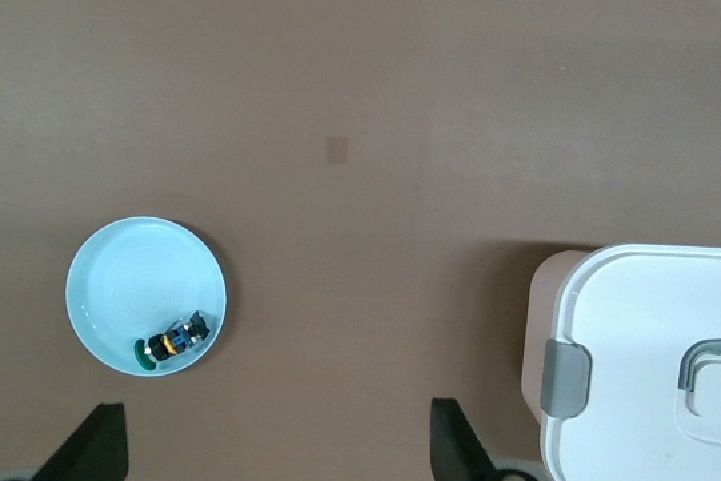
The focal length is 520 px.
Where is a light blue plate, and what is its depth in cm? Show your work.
Pixel: (143, 273)
Opposite edges: (67, 296), (225, 296)
Size in the image = 225 - 67 = 158 px
True size ≈ 18.5 cm
Depth = focal length × true size / size in the image = 520 × 18.5 / 158 = 60.9 cm
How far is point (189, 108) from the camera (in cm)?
58.5
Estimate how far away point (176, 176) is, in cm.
59.2
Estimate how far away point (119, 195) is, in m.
0.596
